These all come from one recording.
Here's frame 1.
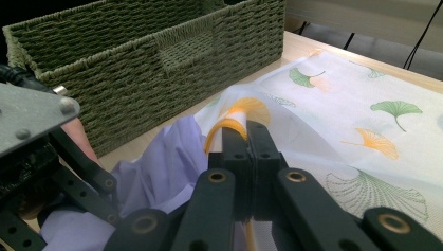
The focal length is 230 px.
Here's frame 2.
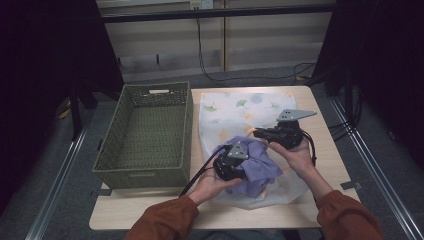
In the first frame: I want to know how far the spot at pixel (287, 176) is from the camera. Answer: 6.9 cm
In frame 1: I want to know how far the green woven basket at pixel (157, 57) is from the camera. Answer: 28.2 cm
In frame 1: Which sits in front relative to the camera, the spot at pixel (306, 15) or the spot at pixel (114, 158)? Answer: The spot at pixel (114, 158)
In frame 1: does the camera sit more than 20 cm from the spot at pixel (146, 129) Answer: Yes
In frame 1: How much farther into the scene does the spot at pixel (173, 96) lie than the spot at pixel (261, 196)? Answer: 24.3 cm
